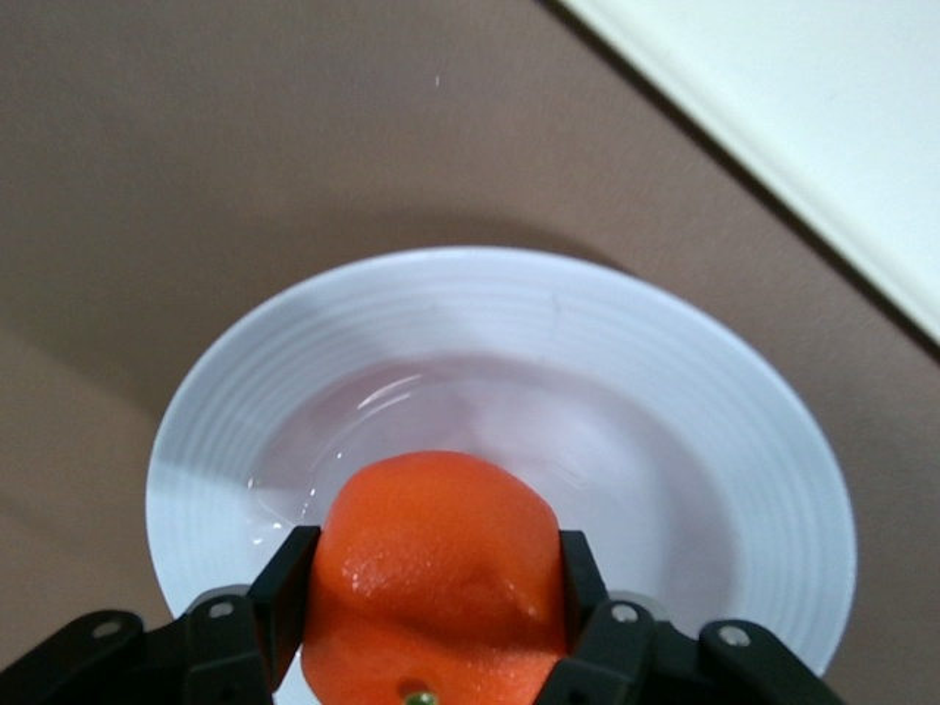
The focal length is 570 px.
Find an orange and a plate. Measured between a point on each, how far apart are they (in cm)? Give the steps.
Orange: at (435, 576), depth: about 12.6 cm
Plate: at (550, 366), depth: about 15.9 cm
Offset in the image plane: about 5.5 cm
Depth offset = 15.9 - 12.6 = 3.3 cm
Distance = sqrt(offset in the image plane^2 + depth offset^2) = sqrt(5.5^2 + 3.3^2) = 6.4 cm
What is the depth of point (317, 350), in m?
0.16
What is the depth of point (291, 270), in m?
0.18
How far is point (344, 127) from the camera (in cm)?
15.9
